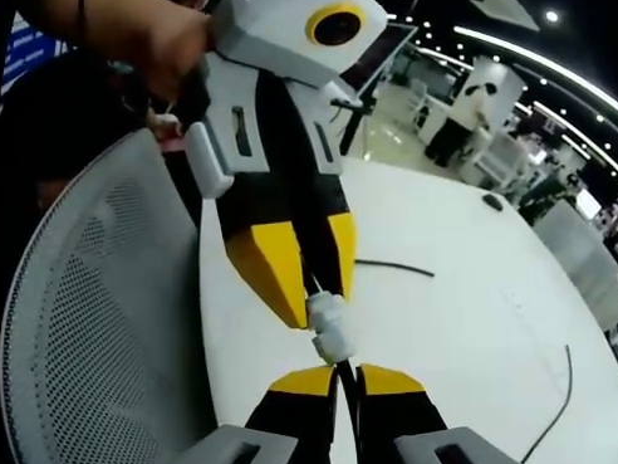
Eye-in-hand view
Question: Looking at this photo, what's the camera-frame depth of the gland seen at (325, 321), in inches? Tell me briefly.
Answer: The gland seen at (325, 321) sits 4.3 inches from the camera.

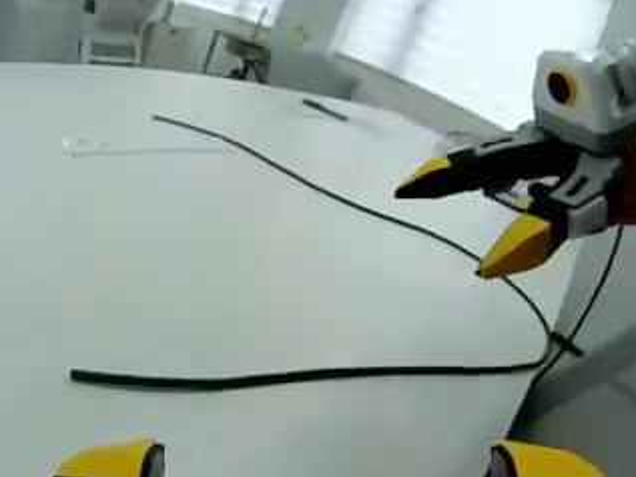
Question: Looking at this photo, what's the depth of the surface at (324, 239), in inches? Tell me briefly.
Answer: The surface at (324, 239) sits 21.2 inches from the camera.

